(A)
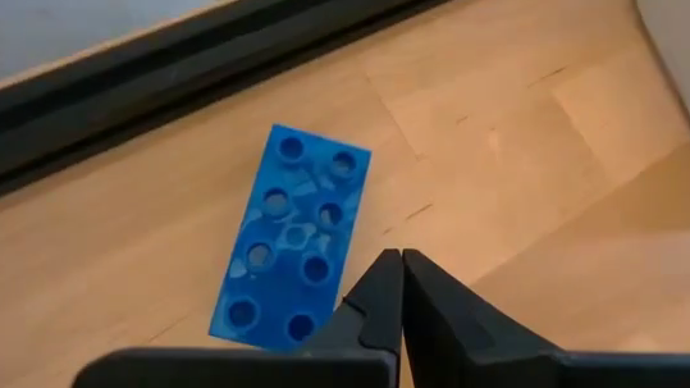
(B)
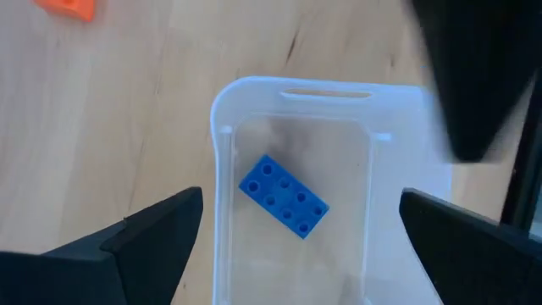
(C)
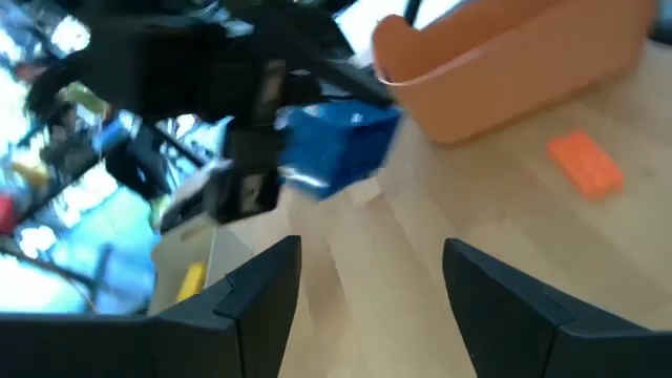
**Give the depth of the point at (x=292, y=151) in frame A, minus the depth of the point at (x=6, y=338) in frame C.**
92 mm

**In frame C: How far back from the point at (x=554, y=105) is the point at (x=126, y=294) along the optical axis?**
1991 mm

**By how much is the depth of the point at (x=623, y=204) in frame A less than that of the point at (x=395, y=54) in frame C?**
290 mm

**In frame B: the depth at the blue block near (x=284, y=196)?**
198 mm

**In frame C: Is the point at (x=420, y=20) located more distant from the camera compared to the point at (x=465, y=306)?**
yes

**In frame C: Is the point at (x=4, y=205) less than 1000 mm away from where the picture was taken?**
no

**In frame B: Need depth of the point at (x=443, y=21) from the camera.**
72 mm

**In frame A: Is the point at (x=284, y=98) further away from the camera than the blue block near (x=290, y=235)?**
yes

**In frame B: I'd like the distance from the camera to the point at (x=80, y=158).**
208 mm

